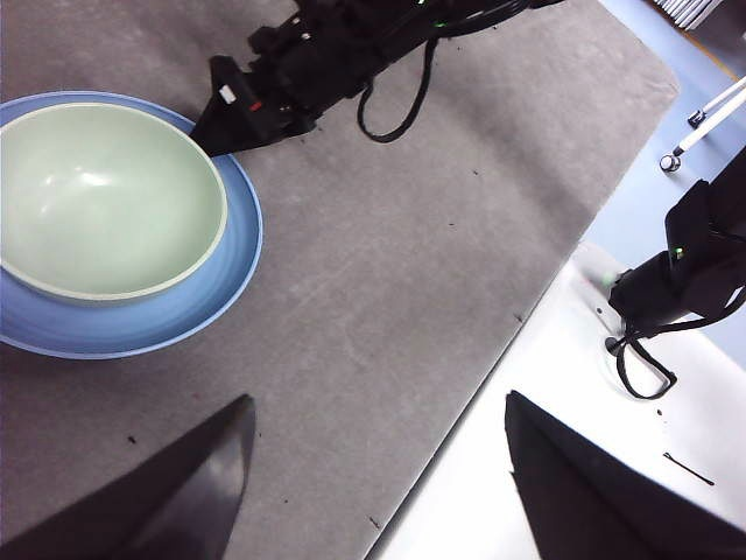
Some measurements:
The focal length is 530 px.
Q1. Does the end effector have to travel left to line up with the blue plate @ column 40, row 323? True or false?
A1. true

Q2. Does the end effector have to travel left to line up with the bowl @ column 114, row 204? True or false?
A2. true

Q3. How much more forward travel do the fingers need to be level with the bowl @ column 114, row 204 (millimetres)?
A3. 238 mm in the pointing direction.

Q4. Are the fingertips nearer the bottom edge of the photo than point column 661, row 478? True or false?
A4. False.

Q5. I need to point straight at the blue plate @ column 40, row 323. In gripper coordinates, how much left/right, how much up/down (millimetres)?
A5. You'd move 189 mm left and 54 mm down.

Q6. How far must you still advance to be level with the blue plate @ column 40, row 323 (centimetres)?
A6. 16.1 cm forward.

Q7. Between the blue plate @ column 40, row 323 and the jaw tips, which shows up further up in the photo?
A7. In the photo, the blue plate @ column 40, row 323 appears further up.

